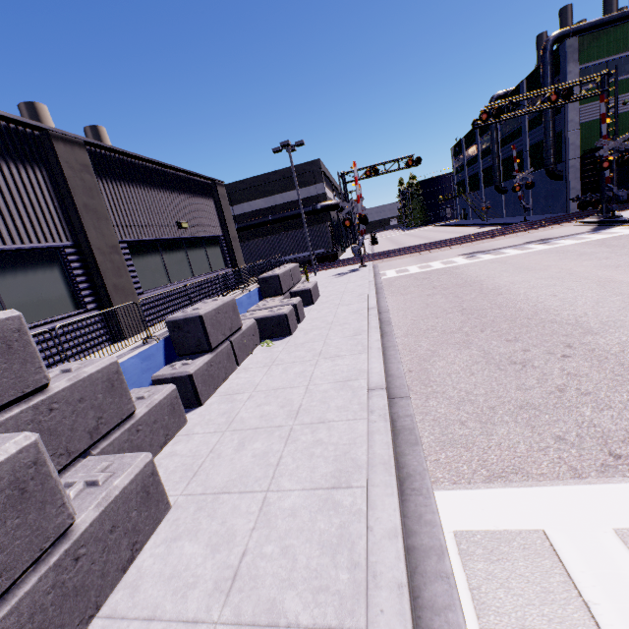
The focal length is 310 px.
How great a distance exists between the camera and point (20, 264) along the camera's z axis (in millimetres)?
6293

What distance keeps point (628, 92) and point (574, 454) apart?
40958 millimetres

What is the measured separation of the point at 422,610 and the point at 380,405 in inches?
110

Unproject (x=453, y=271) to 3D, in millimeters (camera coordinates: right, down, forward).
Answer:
(7241, -2226, 16375)

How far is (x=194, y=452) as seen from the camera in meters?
5.08

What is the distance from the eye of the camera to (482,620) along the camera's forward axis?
248 cm

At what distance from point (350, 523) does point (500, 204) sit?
2140 inches

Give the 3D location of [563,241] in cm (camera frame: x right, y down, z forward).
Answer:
(1440, -423, 1817)

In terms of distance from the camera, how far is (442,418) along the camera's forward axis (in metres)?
5.01

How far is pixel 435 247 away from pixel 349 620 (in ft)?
87.3

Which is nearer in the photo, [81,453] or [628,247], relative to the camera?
[81,453]

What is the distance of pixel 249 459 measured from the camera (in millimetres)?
4613

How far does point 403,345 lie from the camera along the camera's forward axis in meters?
8.24

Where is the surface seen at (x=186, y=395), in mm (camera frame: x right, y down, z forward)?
(-2694, 1703, 6605)

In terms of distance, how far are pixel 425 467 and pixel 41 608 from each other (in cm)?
391

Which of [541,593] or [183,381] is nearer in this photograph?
[541,593]

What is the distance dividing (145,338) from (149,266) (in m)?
3.74

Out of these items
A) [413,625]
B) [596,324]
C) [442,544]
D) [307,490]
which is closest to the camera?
[413,625]

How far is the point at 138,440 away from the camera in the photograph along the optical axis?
4.90 m

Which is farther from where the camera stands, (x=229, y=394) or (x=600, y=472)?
(x=229, y=394)

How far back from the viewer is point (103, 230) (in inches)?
315

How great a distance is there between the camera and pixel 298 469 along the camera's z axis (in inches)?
165

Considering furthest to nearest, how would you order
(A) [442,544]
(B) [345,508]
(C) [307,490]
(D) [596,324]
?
(D) [596,324] → (C) [307,490] → (B) [345,508] → (A) [442,544]
